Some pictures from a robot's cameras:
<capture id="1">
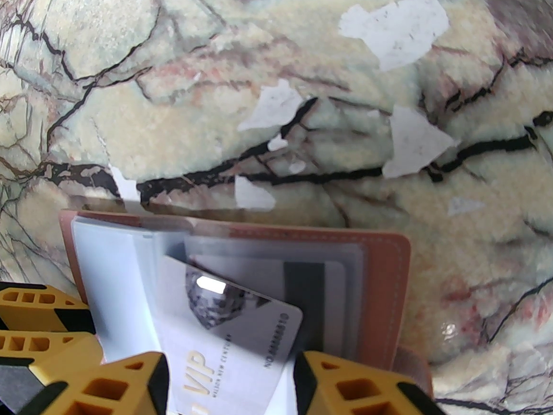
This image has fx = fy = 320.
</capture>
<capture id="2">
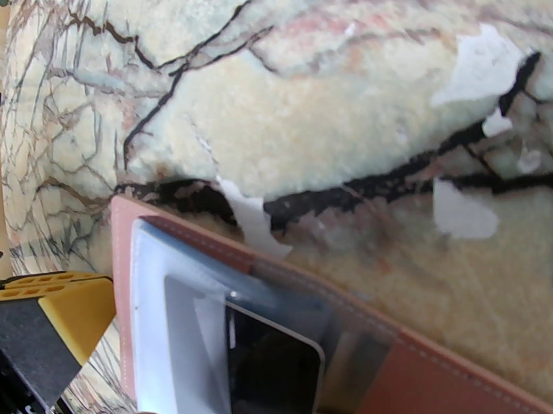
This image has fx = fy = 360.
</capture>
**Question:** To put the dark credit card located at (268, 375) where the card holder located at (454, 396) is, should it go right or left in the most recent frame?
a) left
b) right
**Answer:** b

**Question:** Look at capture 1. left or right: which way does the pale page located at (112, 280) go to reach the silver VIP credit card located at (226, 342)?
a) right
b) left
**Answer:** a

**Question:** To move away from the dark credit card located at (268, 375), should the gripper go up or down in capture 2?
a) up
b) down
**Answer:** b

